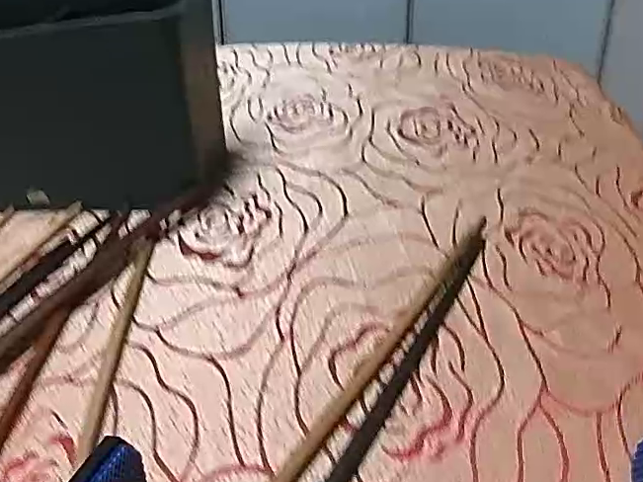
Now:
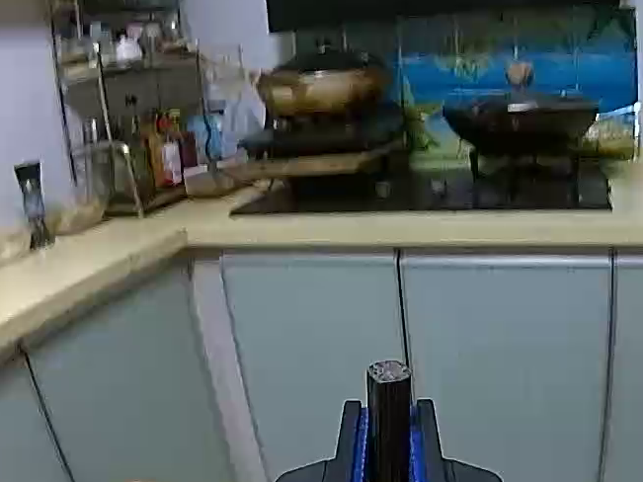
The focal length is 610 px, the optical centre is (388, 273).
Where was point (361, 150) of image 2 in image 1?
out of view
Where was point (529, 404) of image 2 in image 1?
hidden
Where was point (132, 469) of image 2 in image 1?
out of view
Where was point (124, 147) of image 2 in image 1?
out of view
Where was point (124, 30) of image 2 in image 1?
out of view
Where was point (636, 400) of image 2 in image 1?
hidden
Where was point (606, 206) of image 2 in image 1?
out of view
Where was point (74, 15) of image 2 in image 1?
out of view
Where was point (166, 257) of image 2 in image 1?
out of view
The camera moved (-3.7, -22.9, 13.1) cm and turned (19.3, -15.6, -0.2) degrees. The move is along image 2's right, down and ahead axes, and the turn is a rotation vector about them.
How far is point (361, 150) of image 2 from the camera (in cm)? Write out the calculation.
Match in image 1: out of view, so can't triangulate
Estimated depth ≈ 117.8 cm
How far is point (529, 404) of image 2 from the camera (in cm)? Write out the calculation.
Match in image 1: hidden, so can't triangulate
Estimated depth ≈ 107.8 cm
